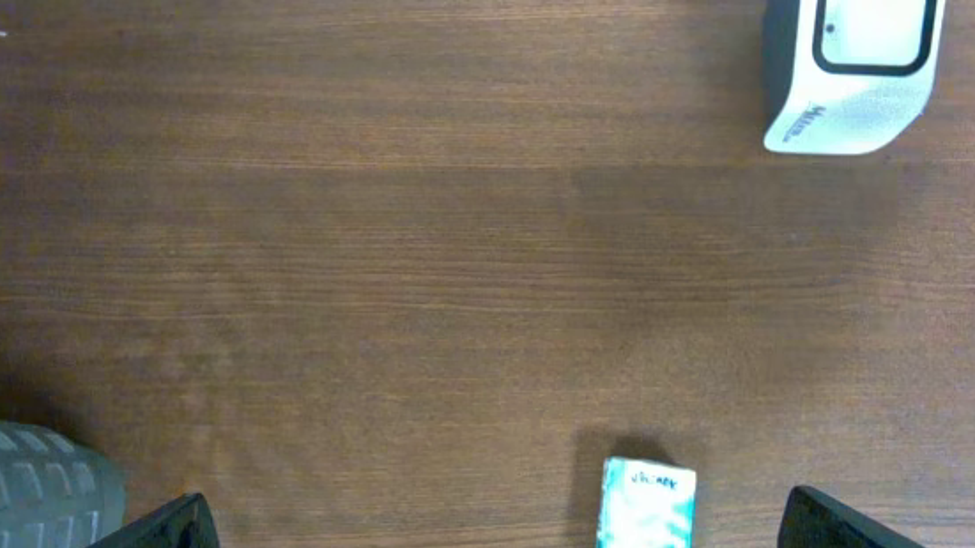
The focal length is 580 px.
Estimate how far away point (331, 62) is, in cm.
42.2
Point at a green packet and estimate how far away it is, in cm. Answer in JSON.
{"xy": [644, 532], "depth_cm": 34.0}
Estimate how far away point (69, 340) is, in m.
0.382
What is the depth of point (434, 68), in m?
0.423
